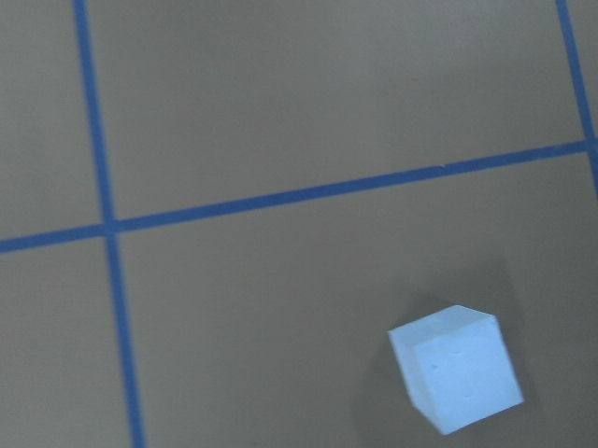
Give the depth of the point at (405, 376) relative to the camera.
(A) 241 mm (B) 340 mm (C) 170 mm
B
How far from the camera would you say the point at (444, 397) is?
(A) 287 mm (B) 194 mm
A
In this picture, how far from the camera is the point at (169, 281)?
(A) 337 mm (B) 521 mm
A
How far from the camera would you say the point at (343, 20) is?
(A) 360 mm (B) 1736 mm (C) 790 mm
A
